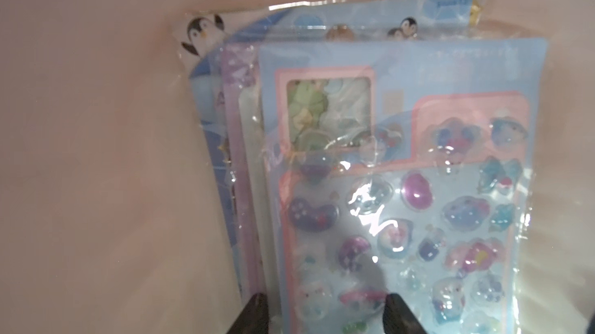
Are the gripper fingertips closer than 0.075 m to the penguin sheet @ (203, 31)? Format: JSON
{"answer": false}

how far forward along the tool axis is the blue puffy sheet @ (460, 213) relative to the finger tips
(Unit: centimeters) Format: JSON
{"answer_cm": 2.6}

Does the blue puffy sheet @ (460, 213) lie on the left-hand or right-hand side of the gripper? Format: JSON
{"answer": "right"}

